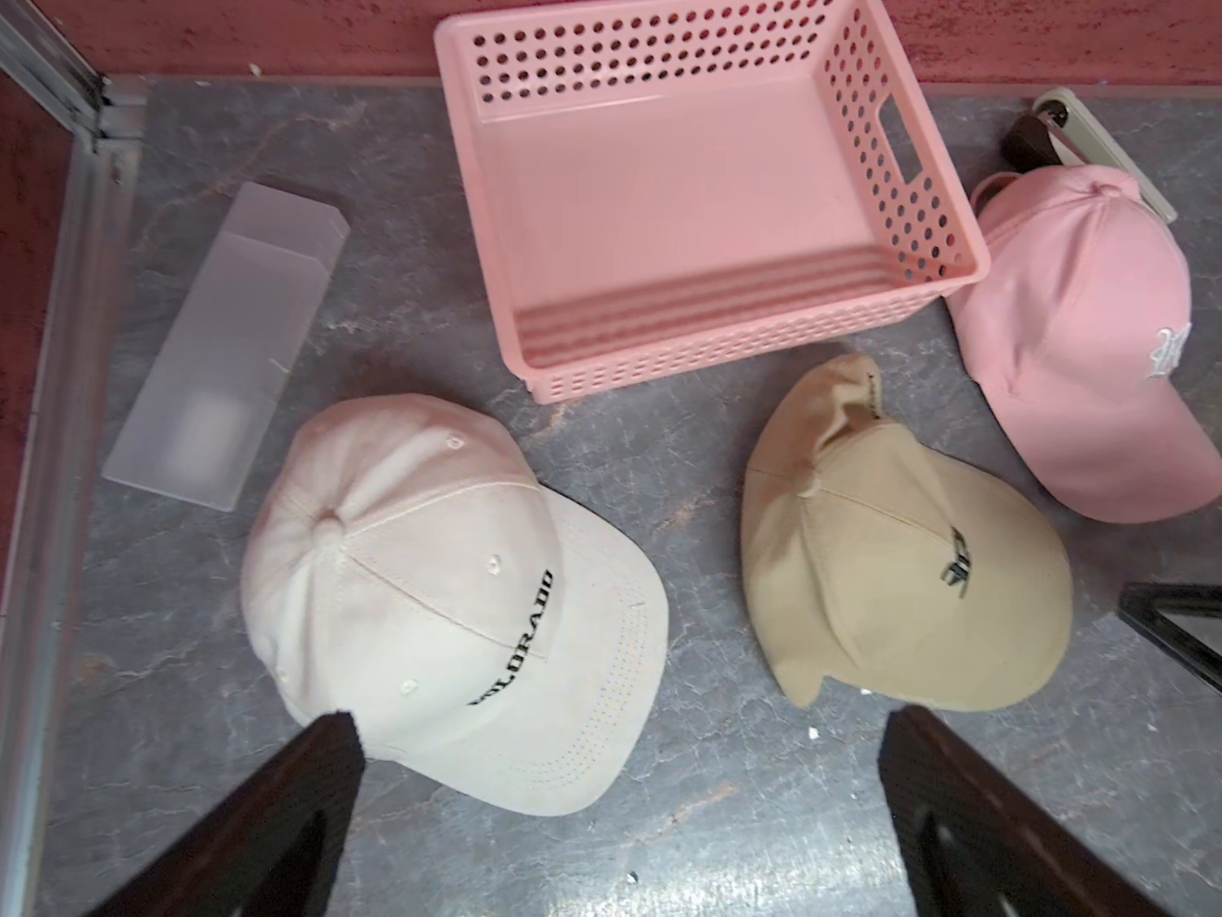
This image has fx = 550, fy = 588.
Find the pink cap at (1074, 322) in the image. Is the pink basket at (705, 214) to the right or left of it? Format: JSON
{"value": "left"}
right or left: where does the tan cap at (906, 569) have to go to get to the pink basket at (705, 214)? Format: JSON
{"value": "left"}
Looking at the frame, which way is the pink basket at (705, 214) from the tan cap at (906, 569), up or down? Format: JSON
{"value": "up"}
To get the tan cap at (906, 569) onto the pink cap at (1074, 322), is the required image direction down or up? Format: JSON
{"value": "up"}
